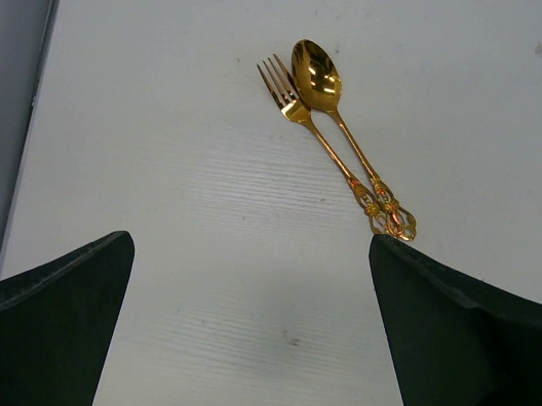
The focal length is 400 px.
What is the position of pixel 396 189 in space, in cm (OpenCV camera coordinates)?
(11.5, -1.3, 36.8)

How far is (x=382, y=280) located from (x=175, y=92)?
0.312m

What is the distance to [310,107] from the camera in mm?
371

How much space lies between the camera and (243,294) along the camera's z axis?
36.5 cm

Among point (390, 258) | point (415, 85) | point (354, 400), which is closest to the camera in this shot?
point (390, 258)

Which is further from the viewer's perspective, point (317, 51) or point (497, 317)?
point (317, 51)

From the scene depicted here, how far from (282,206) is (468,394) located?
0.293 metres

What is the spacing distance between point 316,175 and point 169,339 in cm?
20.1

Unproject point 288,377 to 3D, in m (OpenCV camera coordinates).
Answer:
(0.016, 0.155, 0.357)

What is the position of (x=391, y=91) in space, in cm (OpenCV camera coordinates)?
(11.4, -10.5, 37.6)

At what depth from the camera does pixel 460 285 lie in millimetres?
95

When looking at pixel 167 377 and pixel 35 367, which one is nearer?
pixel 35 367

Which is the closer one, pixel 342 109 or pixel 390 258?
pixel 390 258

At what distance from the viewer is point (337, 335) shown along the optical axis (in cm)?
35.8

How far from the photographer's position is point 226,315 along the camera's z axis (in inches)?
14.34

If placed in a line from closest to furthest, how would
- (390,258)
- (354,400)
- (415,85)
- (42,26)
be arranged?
(390,258)
(354,400)
(415,85)
(42,26)

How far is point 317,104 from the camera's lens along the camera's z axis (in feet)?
1.200

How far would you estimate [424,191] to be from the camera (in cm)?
36.7

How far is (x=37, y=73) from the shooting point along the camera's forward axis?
1.343 feet

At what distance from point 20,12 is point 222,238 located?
0.312 metres

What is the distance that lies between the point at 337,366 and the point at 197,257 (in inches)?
6.21

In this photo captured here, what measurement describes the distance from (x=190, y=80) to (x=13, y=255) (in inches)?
9.41

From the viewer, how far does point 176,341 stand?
1.194ft
